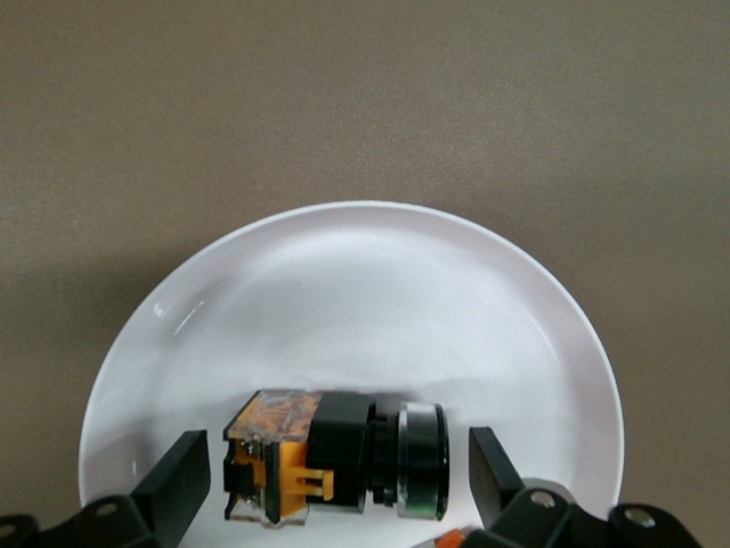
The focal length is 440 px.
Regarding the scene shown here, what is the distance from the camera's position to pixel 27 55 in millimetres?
143

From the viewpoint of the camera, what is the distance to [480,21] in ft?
0.501

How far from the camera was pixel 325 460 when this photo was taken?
129 mm

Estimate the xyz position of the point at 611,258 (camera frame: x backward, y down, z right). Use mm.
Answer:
(-167, -7, 93)

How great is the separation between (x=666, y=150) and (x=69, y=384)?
0.236 m

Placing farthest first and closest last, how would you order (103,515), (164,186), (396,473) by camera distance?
(164,186)
(396,473)
(103,515)

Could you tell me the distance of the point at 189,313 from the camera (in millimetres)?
150

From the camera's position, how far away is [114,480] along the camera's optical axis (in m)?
0.148

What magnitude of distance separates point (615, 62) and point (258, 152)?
13.2cm

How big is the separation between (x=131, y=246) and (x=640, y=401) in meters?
0.203

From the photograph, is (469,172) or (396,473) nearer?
(396,473)

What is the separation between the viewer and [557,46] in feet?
0.510

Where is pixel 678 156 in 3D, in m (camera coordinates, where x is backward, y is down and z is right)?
(-0.164, -0.045, 0.117)

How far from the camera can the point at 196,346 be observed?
0.507 ft

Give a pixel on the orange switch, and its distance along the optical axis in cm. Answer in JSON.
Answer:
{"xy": [332, 456], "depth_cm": 12.9}

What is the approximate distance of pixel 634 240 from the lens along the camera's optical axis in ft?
0.547

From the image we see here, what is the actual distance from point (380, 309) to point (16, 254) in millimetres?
128

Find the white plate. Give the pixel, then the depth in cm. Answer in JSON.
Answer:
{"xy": [341, 297], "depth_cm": 15.7}
